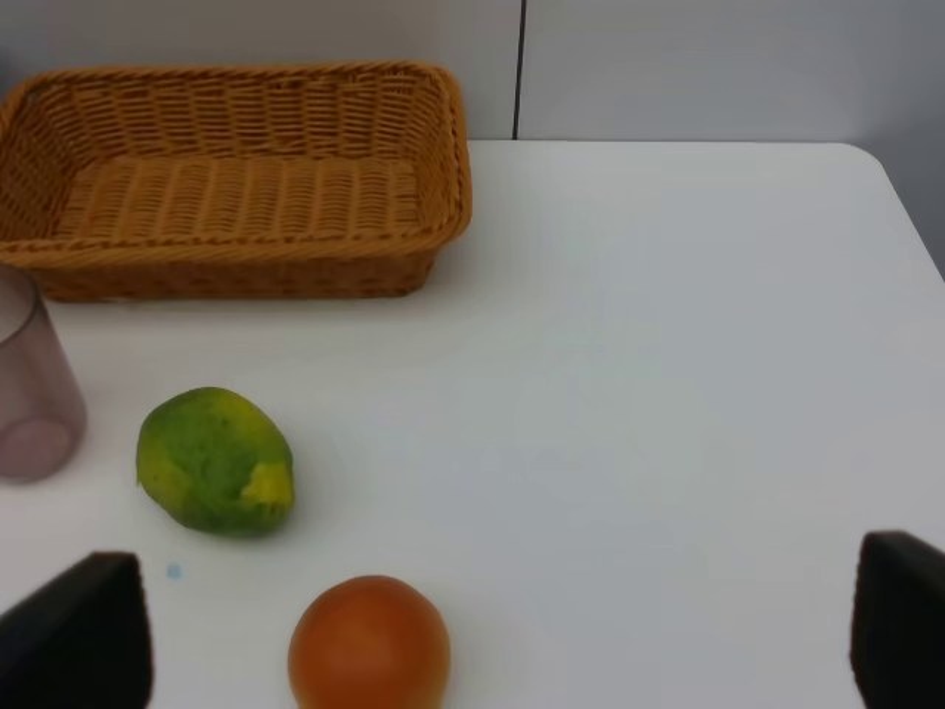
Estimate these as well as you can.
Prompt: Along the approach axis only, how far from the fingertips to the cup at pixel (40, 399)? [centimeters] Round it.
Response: 29 centimeters

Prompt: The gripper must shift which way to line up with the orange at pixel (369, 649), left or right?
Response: Left

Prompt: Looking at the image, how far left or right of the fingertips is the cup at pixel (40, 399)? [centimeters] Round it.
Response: 21 centimeters left

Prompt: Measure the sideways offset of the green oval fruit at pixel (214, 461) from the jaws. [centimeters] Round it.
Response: 12 centimeters left

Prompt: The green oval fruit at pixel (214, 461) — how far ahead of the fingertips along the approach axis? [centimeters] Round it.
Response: 25 centimeters

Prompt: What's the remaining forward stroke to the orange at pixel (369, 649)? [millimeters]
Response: 172 millimeters

